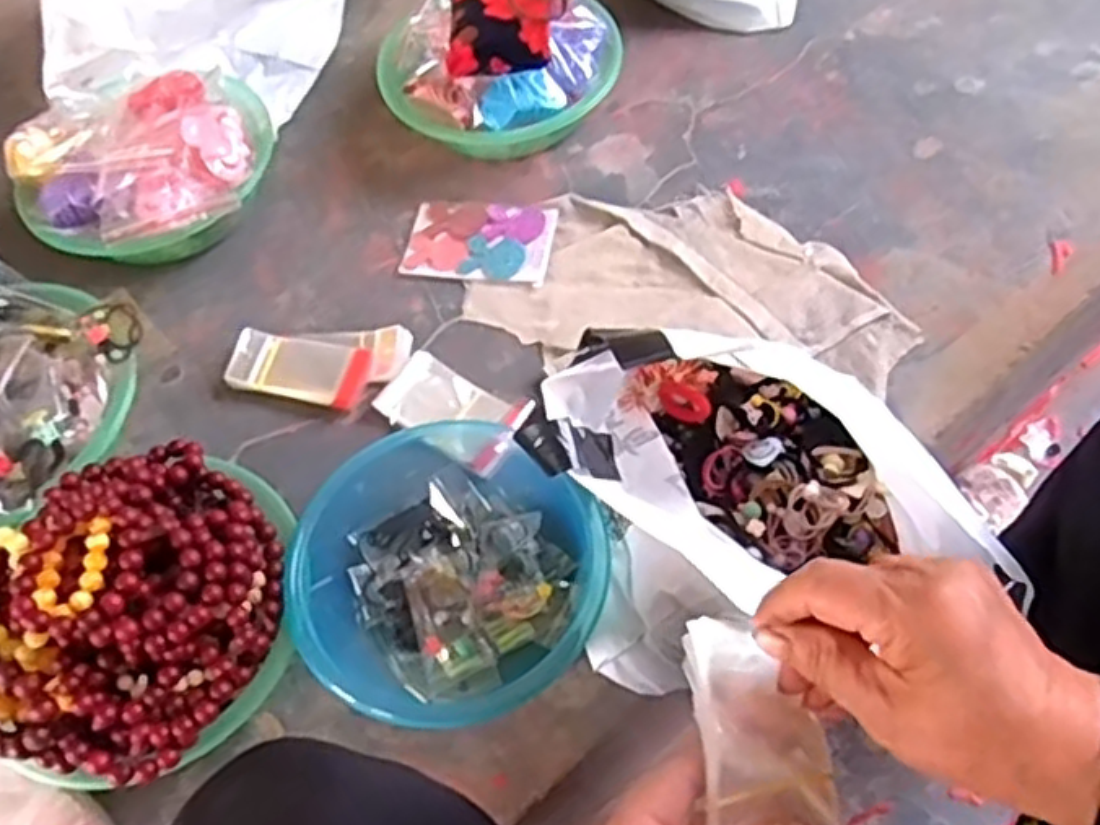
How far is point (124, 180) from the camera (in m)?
0.87
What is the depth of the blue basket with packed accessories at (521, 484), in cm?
71.0
